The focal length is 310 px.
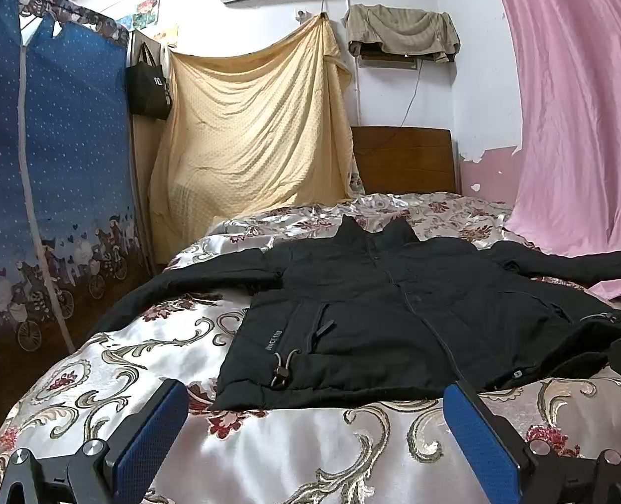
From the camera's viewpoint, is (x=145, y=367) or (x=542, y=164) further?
(x=542, y=164)

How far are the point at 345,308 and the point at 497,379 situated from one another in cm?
21.9

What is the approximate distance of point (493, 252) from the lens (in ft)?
2.066

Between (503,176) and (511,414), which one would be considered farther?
(503,176)

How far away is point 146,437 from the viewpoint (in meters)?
0.067

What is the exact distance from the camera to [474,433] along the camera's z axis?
7.6 cm

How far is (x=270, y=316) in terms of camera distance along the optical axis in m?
0.398

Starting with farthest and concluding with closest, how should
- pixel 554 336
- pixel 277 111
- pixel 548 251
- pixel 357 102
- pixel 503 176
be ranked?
pixel 357 102, pixel 277 111, pixel 503 176, pixel 548 251, pixel 554 336

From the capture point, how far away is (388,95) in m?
1.915

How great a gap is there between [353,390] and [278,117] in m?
1.724

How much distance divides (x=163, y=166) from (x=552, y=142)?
1.779 m

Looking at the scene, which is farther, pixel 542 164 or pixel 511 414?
pixel 542 164

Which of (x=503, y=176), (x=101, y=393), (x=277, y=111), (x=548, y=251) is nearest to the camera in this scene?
(x=101, y=393)

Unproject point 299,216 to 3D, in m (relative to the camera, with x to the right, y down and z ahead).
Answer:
(-0.042, -0.139, 1.193)

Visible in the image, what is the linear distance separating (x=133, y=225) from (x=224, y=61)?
1257mm

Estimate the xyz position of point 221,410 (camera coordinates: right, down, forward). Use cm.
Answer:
(-6.3, 10.9, 18.6)

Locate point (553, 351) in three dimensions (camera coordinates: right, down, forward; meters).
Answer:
(0.217, 0.079, 0.199)

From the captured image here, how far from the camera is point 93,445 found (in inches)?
2.19

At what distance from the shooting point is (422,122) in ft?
6.347

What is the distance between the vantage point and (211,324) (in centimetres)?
38.8

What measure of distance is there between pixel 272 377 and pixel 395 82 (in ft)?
7.252

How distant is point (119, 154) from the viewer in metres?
1.128

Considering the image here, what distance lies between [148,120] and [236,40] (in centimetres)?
95.9
